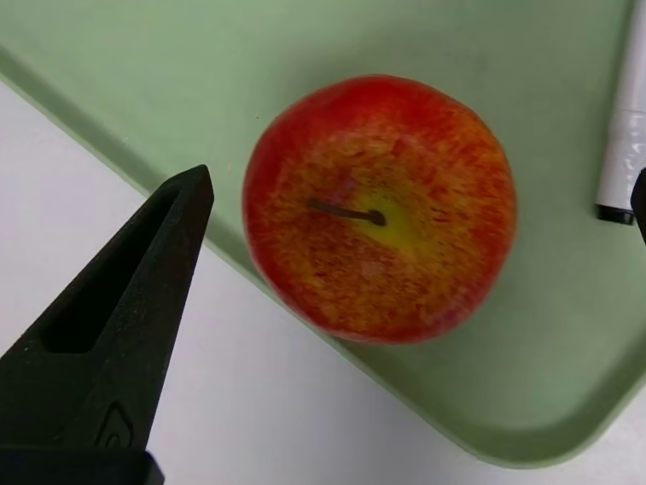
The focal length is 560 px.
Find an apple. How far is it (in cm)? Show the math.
Position in the image: (381, 191)
Edges: (255, 147), (500, 270)
Size in the image = sqrt((500 - 255)^2 + (270 - 147)^2) = 274 px
Real size ≈ 7.2 cm
Distance = focal length * real size / size in the image = 560 * 7.2 / 274 = 14.7 cm
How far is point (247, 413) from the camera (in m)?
0.226
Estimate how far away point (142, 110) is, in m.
0.228
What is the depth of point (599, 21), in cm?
19.0
